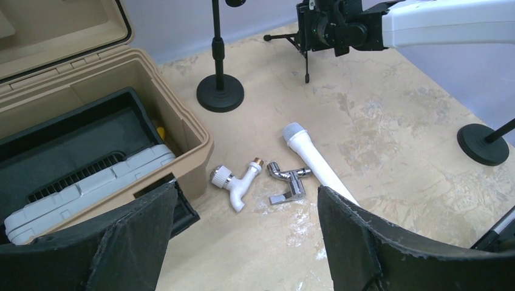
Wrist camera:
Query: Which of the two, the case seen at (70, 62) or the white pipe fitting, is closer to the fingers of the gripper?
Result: the white pipe fitting
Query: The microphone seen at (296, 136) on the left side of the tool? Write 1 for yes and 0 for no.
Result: 0
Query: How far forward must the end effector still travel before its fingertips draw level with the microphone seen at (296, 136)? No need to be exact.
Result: approximately 28cm
